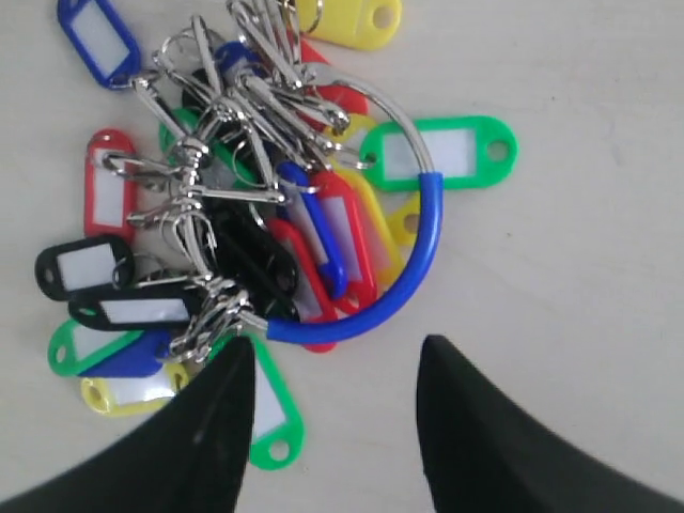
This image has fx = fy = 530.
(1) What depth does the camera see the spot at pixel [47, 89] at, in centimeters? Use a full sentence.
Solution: In camera coordinates, the spot at pixel [47, 89] has a depth of 20.8 cm.
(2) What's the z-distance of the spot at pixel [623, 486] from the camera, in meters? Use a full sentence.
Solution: The range from the camera to the spot at pixel [623, 486] is 0.065 m.
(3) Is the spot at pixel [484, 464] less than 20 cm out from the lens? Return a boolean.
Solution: true
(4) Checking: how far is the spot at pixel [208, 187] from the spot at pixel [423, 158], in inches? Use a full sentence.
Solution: Going straight from the spot at pixel [208, 187] to the spot at pixel [423, 158] covers 2.8 in.
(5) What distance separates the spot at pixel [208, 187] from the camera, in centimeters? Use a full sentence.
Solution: The distance between the lens and the spot at pixel [208, 187] is 17.3 cm.
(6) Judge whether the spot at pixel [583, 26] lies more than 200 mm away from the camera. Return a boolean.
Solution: false
